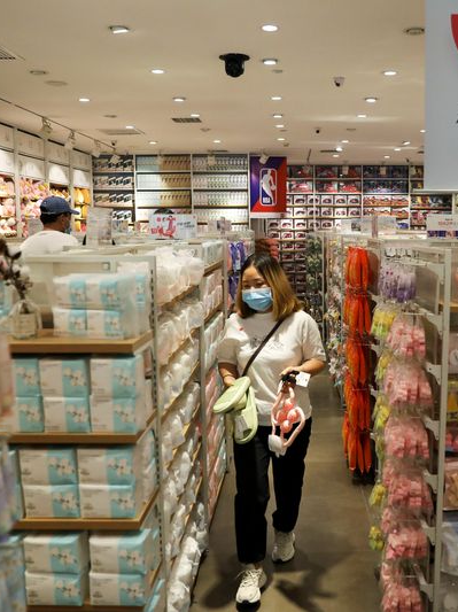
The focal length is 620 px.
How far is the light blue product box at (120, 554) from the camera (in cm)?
226.8
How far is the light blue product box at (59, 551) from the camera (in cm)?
223.4
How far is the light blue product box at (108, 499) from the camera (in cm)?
225.8
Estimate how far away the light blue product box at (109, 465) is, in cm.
224.6
